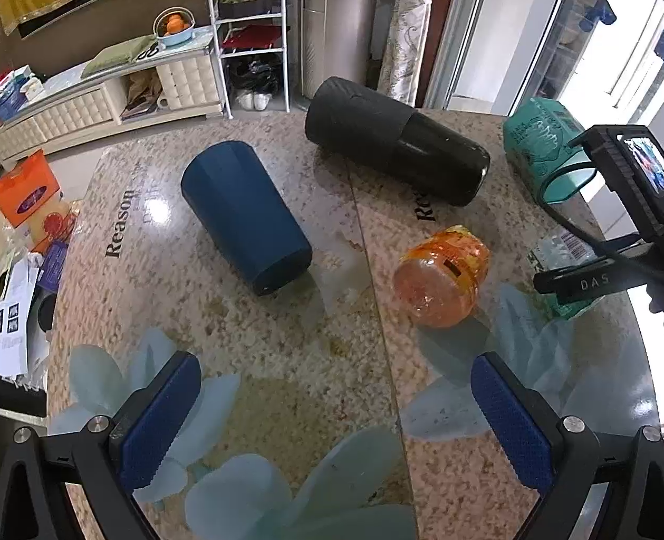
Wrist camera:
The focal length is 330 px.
> What's the distance from my viewpoint to the stone table at (263, 376)? I need it in centimeters. Roughly is fine. Leave out the unit.
23
> Given the surface at (420, 25) and the surface at (165, 136), return the one closer to the camera.
surface at (165, 136)
> What depth would a depth sensor at the camera report for the surface at (167, 495)? I need it in centimeters. Roughly is fine. Leave out the unit.
18
> Which is further into the scene, the surface at (498, 86) or the surface at (392, 11)?
surface at (498, 86)
> Checking: how far is the surface at (130, 281) from my camera right now? I need it in centimeters. Roughly is fine. Leave out the unit.
26
> What depth would a depth sensor at the camera report for the surface at (343, 363)? I need it in centimeters. Roughly is fine. Leave out the unit.
24
> Q: distance between the stone table at (263, 376) and the surface at (420, 25)? I need it in centimeters. Roughly is fine. Leave out the unit.
141
> What's the straight distance from the surface at (130, 281) over to the surface at (498, 86)? I need it in centimeters. Roughly is fine. Leave out the unit.
182
